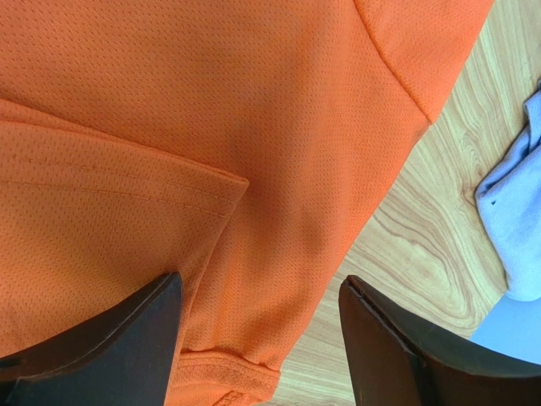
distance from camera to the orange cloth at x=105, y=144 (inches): 4.6
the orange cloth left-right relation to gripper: left
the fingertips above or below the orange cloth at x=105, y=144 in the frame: below
